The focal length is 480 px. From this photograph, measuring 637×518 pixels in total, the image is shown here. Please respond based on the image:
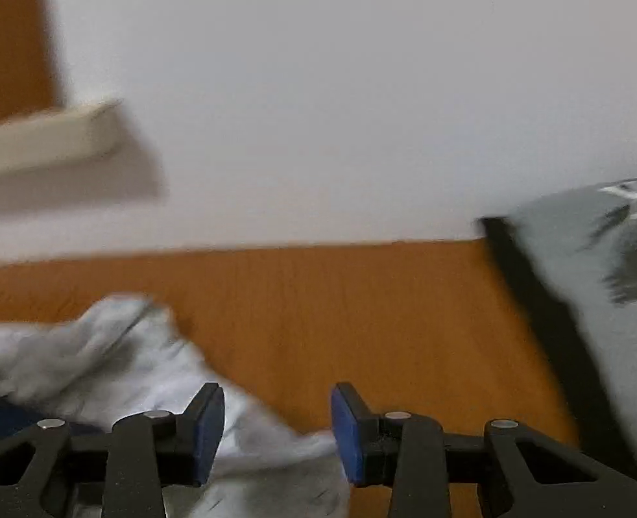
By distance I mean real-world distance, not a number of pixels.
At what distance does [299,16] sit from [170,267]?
179mm

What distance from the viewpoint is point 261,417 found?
0.178 meters

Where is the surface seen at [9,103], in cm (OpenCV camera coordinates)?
(-20.1, -10.6, 26.2)

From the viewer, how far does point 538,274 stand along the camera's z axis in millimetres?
257

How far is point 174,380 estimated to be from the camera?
0.198 m

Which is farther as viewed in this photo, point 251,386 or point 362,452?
point 251,386

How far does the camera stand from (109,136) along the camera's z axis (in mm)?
273

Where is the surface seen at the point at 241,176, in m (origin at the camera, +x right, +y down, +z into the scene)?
(-0.049, -0.054, 0.309)

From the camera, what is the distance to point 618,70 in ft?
0.891

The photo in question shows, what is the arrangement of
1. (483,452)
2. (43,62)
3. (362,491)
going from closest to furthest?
(483,452), (362,491), (43,62)

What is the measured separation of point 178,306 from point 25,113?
165mm

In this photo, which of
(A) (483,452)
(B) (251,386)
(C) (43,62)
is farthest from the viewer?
(C) (43,62)

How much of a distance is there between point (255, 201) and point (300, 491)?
0.666ft

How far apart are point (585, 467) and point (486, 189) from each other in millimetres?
267

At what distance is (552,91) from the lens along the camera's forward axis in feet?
0.926

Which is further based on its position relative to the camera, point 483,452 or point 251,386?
point 251,386

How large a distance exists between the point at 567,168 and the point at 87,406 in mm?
328

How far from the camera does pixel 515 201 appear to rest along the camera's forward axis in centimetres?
32.0

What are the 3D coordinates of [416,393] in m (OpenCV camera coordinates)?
(0.044, 0.060, 0.209)

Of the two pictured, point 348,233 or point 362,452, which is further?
point 348,233

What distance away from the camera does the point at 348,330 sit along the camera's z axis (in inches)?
9.88

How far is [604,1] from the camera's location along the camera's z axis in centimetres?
24.9

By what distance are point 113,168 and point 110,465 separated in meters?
0.270
